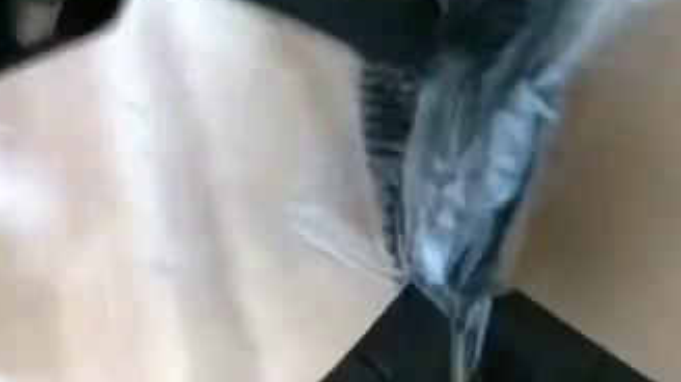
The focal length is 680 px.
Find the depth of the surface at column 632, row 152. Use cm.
The range from the camera to the surface at column 632, row 152 is 11.5 centimetres.
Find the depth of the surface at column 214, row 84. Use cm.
The range from the camera to the surface at column 214, row 84 is 21.2 centimetres.
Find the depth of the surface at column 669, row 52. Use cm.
The range from the camera to the surface at column 669, row 52 is 11.4 centimetres.
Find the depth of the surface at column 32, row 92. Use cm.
The range from the camera to the surface at column 32, row 92 is 31.2 centimetres.
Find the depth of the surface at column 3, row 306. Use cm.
The range from the camera to the surface at column 3, row 306 is 28.7 centimetres.
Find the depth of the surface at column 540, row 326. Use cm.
The range from the camera to the surface at column 540, row 326 is 8.1 centimetres.
